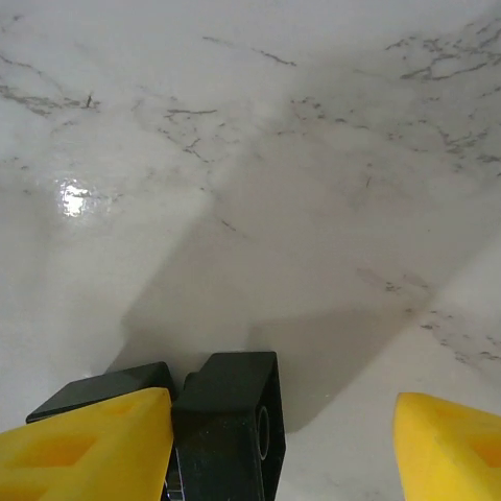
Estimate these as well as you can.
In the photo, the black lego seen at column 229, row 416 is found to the left of the gripper.
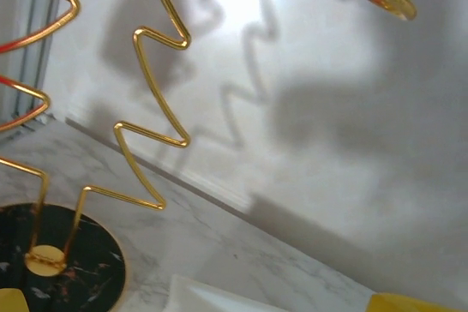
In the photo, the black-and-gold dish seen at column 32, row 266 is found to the left of the gripper.
